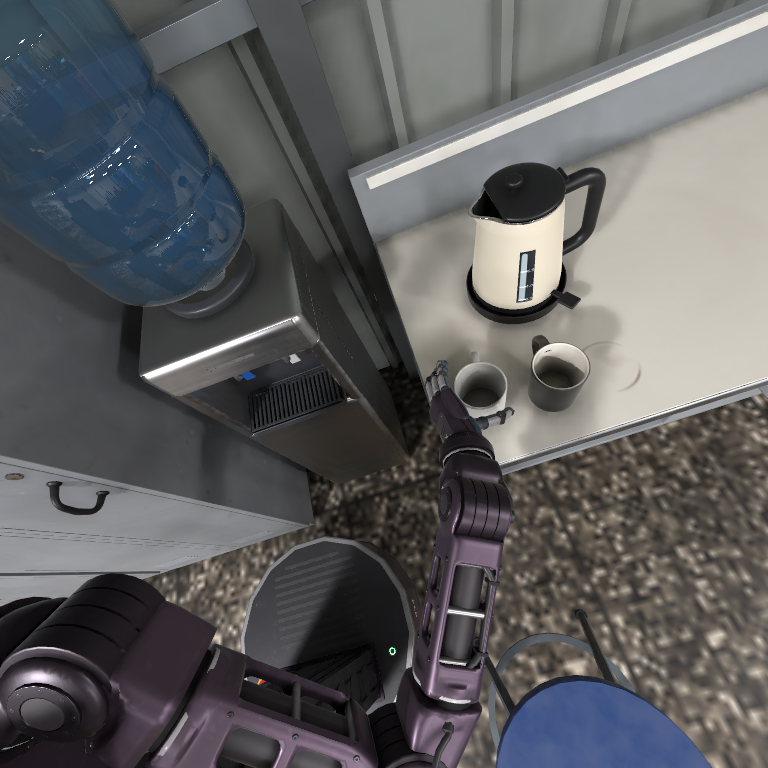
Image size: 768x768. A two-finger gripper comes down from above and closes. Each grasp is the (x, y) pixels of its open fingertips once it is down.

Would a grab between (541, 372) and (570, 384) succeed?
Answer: No

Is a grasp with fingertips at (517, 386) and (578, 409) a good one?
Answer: No

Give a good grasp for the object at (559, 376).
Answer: [[524, 379], [582, 396]]

